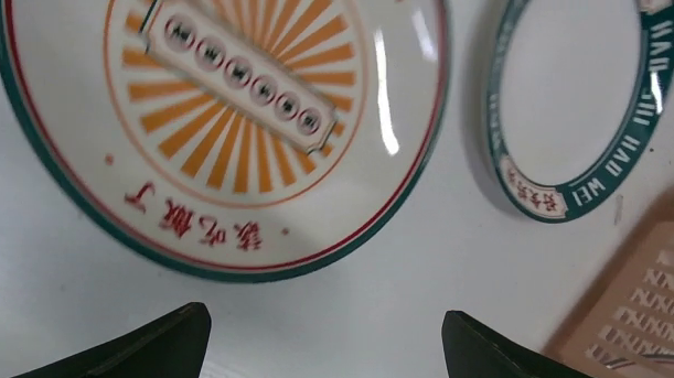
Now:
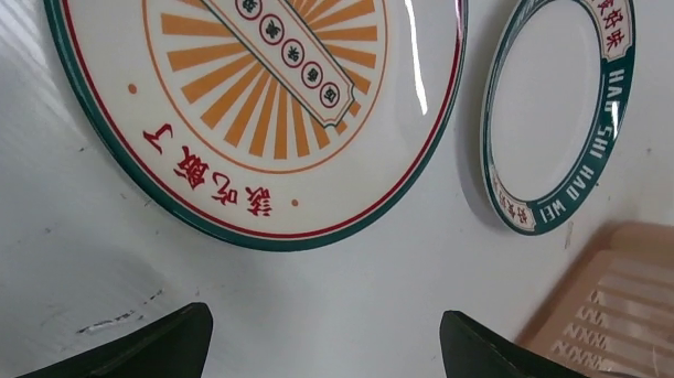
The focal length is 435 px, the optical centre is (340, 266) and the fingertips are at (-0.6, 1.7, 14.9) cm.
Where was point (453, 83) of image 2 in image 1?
[442, 84]
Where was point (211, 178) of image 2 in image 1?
[198, 224]
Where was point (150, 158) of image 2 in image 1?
[134, 218]
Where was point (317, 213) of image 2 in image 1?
[309, 237]
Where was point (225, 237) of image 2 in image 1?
[217, 277]
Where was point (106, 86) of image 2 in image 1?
[83, 165]
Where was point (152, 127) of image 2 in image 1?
[133, 189]
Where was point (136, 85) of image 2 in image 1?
[112, 155]
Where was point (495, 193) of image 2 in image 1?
[511, 186]
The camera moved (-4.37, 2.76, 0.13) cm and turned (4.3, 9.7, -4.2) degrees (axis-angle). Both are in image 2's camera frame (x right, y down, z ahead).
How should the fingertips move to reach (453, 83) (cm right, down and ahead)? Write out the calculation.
Same point in image 1: (442, 84)
Lens distortion: small
Without the rotation = (442, 84) rotated by (-4.3, -9.7, 4.2) degrees = (376, 130)
Disparity in x = 376 - 453 = -77 px
Pixels from centre = 376 - 340 = 36 px
Depth = (focal length × move right - pixels from centre × move ahead) / disparity = (435 × (-4.37) - 36 × 0.13) / (-77) = (-1900.95 - 4.68) / (-77) = -1905.63 / (-77) = 24.7 cm
Right of the camera = (x - centre x) × depth / focal length = (453 - 340) × 24.7 / 435 = 6.4 cm
Down from the camera = (y - centre y) × depth / focal length = (83 - 266) × 24.7 / 435 = -10.4 cm
Offset = (right, down, depth) - fingertips = (6.4, -10.4, 24.7) - (-0.6, 1.7, 14.9) = (7.0, -12.1, 9.8) cm
Between the fingers? no
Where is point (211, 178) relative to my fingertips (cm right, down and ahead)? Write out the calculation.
Same point in image 1: (198, 224)
Lens distortion: small
Without the rotation = (198, 224) rotated by (-4.3, -9.7, 4.2) degrees = (115, 241)
Disparity in x = 115 - 211 = -96 px
Pixels from centre = 115 - 340 = -225 px
Depth = (focal length × move right - pixels from centre × move ahead) / disparity = (435 × (-4.37) - (-225) × 0.13) / (-96) = (-1900.95 - (-29.25)) / (-96) = -1871.7 / (-96) = 19.5 cm
Right of the camera = (x - centre x) × depth / focal length = (211 - 340) × 19.5 / 435 = -5.8 cm
Down from the camera = (y - centre y) × depth / focal length = (178 - 266) × 19.5 / 435 = -3.9 cm
Offset = (right, down, depth) - fingertips = (-5.8, -3.9, 19.5) - (-0.6, 1.7, 14.9) = (-5.2, -5.6, 4.6) cm
Between the fingers? no
